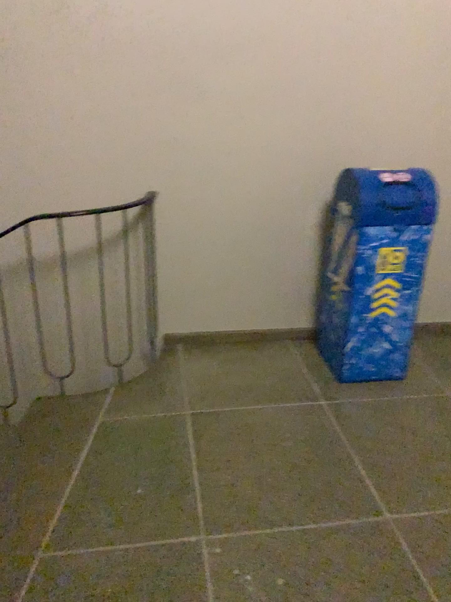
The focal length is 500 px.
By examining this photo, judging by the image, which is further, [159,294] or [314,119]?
[159,294]

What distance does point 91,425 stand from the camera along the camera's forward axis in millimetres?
2270

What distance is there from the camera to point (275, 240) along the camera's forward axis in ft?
9.39

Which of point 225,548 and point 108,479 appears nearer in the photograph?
point 225,548

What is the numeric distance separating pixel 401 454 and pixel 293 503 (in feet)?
1.87

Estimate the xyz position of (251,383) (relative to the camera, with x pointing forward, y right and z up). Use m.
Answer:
(2.62, 0.14, -0.47)

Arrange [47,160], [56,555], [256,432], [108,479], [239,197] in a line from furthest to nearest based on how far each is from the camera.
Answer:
[239,197] > [47,160] > [256,432] > [108,479] > [56,555]

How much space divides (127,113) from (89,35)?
38 cm

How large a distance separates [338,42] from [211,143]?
81cm

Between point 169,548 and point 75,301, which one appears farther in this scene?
point 75,301

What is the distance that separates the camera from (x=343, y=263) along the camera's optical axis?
2.45 m

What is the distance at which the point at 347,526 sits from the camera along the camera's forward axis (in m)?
1.76

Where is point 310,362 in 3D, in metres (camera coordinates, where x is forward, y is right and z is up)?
(2.86, 0.49, -0.39)

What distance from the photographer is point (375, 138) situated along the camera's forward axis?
107 inches

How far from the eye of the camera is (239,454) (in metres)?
2.10

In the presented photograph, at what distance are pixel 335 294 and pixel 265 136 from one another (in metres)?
0.91

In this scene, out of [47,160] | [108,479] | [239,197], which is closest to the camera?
[108,479]

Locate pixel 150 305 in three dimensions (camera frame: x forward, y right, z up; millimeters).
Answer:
(2893, -431, -66)

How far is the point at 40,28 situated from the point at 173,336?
1.74 meters

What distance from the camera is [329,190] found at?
9.30ft

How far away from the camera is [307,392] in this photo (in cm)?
255

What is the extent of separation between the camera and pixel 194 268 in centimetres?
287

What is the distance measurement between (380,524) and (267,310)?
57.5 inches
